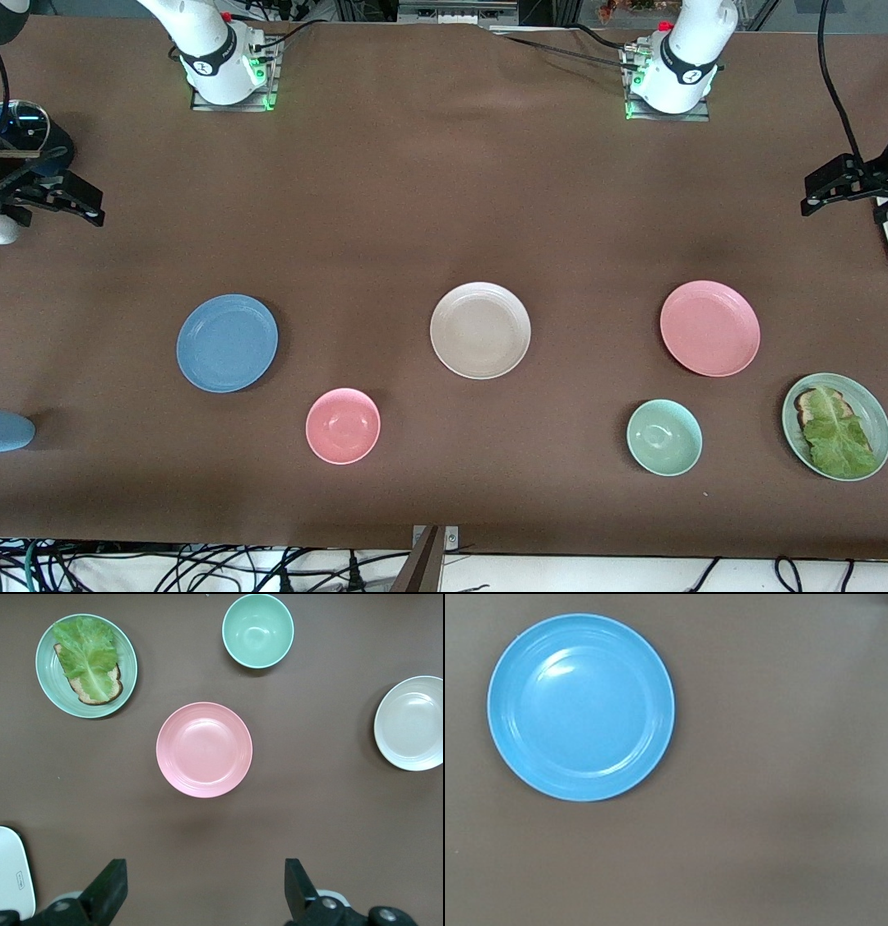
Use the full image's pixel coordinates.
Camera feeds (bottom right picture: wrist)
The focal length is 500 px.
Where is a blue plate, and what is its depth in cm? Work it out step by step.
Pixel: (582, 705)
Edges: (486, 707), (676, 707)
Apparent span = 676 - 486 = 190 px
True span ≈ 20.3 cm
Depth = focal length · true span / apparent span = 500 · 20.3 / 190 = 53.4 cm
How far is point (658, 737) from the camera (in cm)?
54.6
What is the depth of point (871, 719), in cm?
55.9
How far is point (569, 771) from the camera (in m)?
0.558
